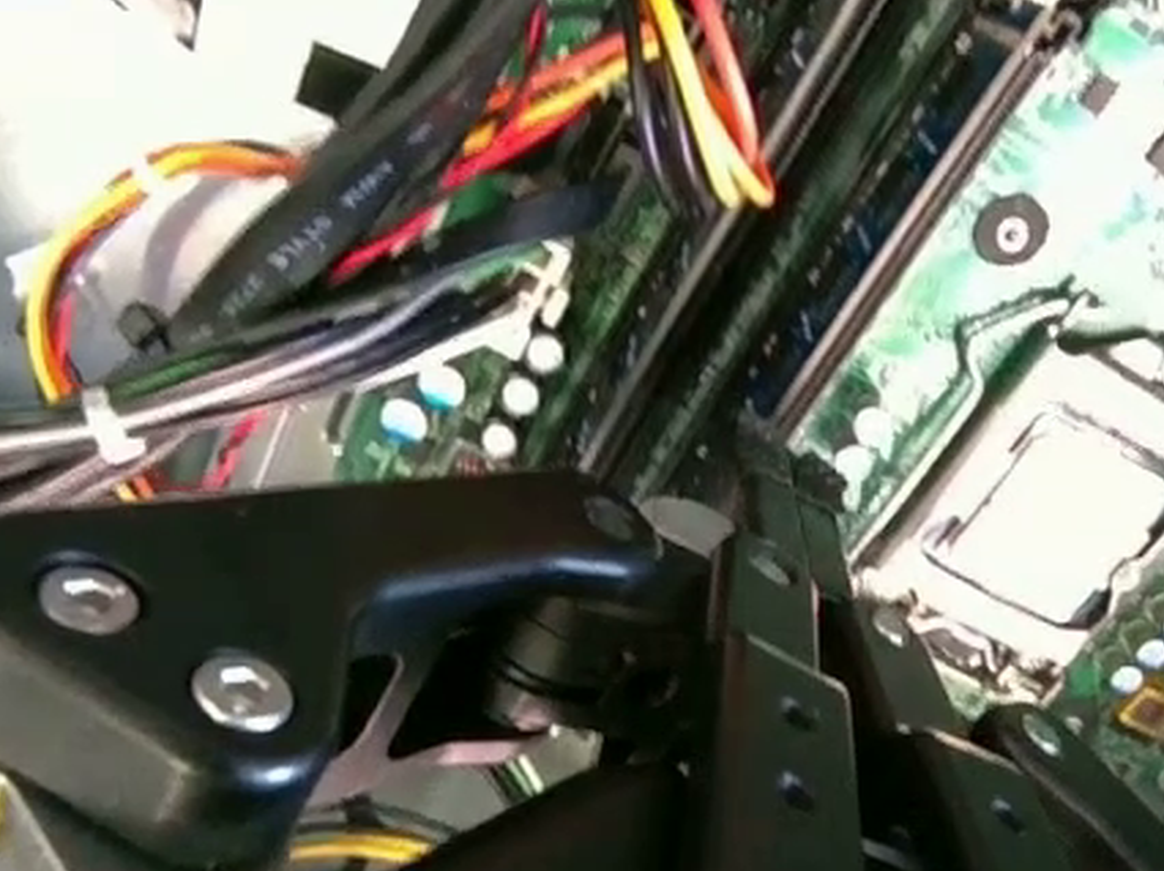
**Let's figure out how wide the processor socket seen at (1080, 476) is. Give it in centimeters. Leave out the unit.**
5.4

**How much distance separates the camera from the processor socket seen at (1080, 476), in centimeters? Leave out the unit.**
18.8

